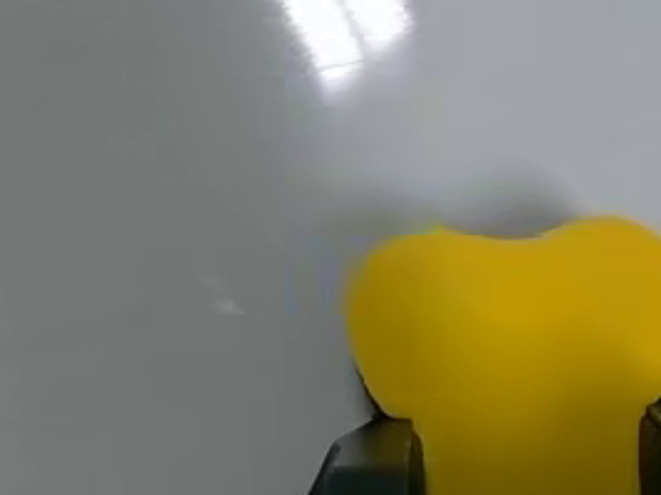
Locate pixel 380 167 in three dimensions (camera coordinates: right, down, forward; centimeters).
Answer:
(0.6, -0.9, 11.4)

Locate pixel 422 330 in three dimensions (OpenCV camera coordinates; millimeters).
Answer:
(9, 8, 92)

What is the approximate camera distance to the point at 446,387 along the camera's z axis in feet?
0.30

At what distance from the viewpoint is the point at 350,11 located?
0.12m

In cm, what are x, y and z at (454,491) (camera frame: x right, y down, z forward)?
(1.1, 2.3, 8.8)

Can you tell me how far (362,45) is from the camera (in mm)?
115

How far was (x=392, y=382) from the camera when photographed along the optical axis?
9.1 cm

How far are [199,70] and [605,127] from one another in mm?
47

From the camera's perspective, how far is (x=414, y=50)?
115 millimetres

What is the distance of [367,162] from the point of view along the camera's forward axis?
114mm

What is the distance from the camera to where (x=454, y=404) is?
0.09 m

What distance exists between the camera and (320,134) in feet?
0.37

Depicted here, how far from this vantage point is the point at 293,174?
0.11 m
